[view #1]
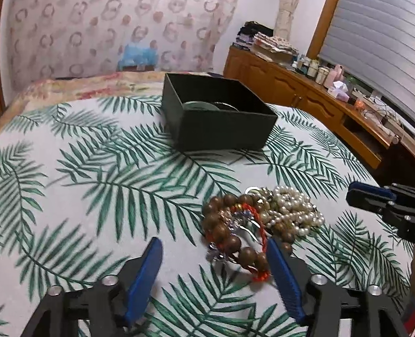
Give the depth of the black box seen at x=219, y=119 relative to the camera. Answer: Roughly 0.223 meters.
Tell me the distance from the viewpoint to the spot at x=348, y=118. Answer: Roughly 1.063 meters.
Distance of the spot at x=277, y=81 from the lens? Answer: Roughly 1.521 meters.
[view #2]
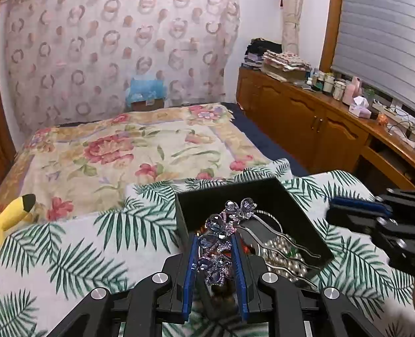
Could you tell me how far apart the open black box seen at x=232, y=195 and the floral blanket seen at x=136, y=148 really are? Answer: Roughly 0.798 meters.
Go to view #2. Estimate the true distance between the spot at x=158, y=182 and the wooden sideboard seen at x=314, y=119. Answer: Roughly 1.177 meters.
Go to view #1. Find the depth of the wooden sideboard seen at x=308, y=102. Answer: Roughly 1.294 meters.
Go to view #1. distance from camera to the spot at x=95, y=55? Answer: Roughly 1.519 meters.
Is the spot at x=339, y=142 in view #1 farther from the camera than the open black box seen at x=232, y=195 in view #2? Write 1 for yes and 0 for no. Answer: 1
